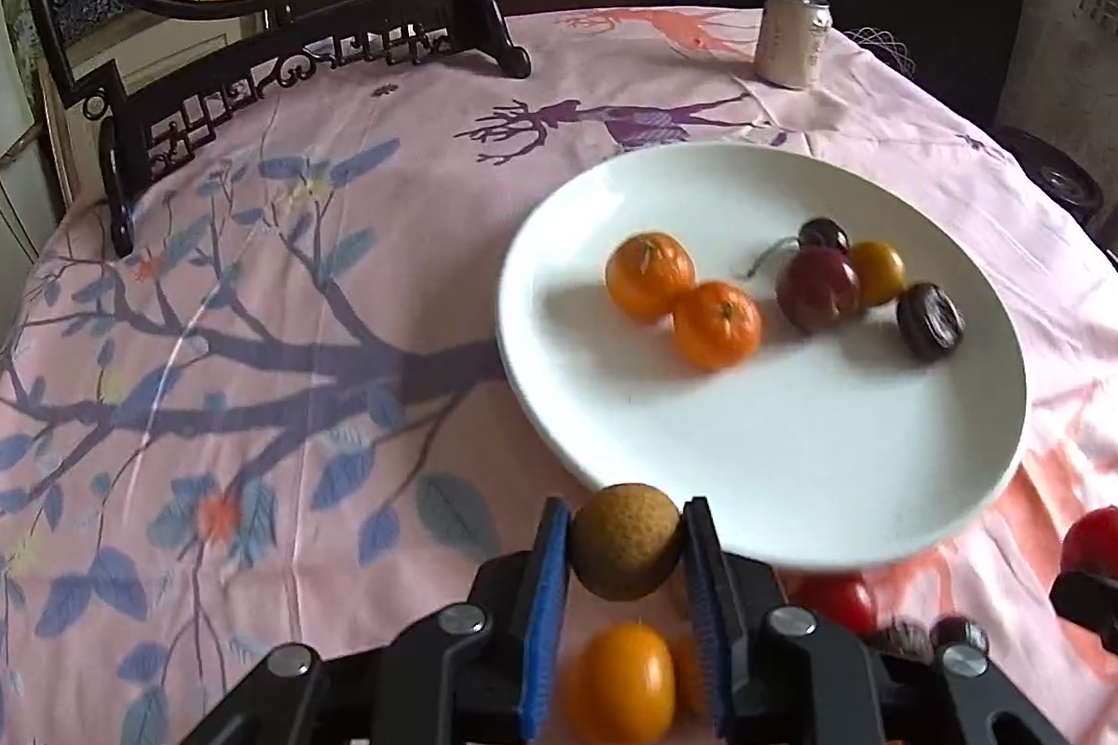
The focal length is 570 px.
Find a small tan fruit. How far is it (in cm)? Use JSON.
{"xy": [626, 540], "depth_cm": 11.2}
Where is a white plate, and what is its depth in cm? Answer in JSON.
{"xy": [773, 466], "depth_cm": 22.3}
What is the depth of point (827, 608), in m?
0.170
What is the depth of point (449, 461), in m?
0.222
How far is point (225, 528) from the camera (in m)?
0.192
